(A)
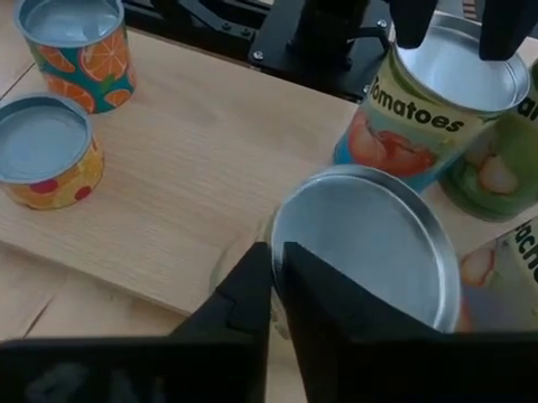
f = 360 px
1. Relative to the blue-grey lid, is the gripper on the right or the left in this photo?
right
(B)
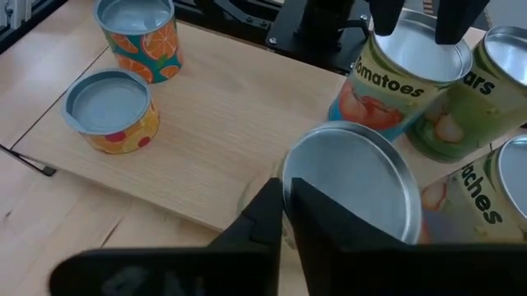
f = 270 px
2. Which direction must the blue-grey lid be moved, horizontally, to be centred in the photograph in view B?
right
